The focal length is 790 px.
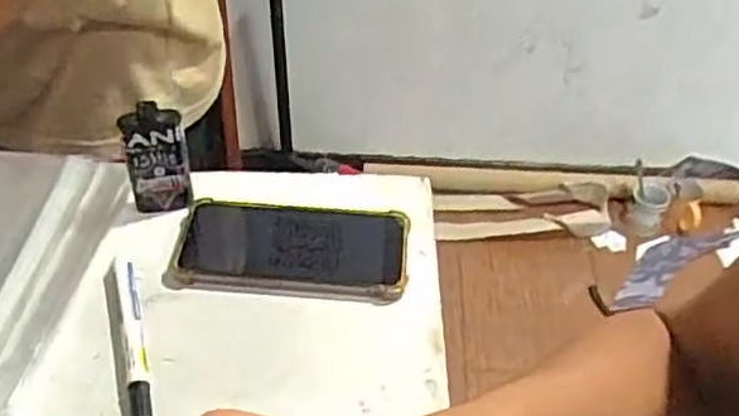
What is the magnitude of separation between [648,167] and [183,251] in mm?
1576

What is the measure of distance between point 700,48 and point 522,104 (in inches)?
15.32

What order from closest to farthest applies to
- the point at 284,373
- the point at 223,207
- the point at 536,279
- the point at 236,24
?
the point at 284,373, the point at 223,207, the point at 236,24, the point at 536,279

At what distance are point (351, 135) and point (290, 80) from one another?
20.7 cm

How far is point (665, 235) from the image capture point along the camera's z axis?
184.9cm

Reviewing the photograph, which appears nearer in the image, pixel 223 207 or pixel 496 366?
pixel 223 207

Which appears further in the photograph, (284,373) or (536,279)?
(536,279)

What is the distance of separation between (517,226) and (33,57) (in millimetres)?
1278

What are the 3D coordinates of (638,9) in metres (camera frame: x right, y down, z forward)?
(0.564, -0.418, 1.760)

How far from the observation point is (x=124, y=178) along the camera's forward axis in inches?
23.87

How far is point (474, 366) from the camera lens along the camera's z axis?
1599 millimetres

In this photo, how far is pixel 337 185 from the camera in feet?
2.006

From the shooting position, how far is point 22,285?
525mm

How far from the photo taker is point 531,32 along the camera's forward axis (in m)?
1.763

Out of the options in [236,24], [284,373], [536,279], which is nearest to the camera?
[284,373]

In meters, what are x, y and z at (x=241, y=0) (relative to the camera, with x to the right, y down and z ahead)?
(-0.253, -0.405, 1.540)

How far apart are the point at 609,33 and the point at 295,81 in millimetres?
691

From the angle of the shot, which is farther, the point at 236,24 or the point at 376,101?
the point at 376,101

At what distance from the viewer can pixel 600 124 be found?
6.204 feet

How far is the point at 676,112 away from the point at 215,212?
155.0 centimetres

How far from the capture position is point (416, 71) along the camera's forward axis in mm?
1813

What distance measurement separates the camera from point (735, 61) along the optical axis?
1.833 metres

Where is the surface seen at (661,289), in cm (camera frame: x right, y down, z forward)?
(61.7, 17.6, 174.6)
